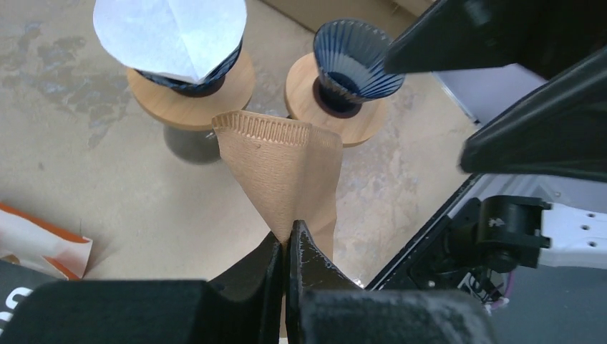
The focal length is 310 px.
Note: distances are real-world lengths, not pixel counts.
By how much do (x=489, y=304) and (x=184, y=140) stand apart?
51.9cm

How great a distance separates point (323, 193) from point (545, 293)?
0.583m

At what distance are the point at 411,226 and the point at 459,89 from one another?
1.154 feet

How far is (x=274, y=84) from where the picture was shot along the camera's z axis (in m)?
0.500

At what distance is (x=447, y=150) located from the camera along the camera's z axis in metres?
0.567

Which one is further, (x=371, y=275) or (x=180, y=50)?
(x=371, y=275)

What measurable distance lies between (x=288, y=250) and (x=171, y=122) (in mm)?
222

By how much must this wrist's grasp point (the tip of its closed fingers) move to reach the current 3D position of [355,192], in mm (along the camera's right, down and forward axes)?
(81, 3, 329)

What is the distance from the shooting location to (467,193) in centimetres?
54.4

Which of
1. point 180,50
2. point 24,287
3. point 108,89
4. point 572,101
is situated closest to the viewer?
point 572,101

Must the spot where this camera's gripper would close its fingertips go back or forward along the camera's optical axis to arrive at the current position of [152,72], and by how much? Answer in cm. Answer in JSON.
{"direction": "forward", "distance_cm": 6.6}

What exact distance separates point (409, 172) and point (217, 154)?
31.3cm

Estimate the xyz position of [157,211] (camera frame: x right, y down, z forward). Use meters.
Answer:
(-0.189, 0.046, 0.383)

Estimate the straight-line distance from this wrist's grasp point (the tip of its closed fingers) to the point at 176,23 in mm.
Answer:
182

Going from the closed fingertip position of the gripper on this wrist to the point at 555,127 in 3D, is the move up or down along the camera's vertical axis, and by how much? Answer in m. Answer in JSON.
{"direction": "up", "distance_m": 0.038}

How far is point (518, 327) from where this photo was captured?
485mm

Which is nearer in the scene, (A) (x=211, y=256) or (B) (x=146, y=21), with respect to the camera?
(B) (x=146, y=21)

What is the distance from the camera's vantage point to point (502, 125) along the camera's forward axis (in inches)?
3.61

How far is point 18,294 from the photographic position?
28.4 centimetres

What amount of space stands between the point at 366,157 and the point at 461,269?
222 millimetres

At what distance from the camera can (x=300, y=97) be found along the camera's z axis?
1.082 ft

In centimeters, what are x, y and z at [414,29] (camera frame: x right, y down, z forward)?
(5.4, -7.5, 15.6)

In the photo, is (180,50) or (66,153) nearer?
(180,50)

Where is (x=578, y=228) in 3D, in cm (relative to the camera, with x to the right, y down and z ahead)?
(29.3, 5.8, 32.9)

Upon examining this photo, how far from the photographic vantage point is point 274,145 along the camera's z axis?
4.49 inches

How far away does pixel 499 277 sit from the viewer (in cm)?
48.4

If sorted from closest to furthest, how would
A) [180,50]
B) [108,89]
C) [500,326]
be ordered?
1. [180,50]
2. [108,89]
3. [500,326]
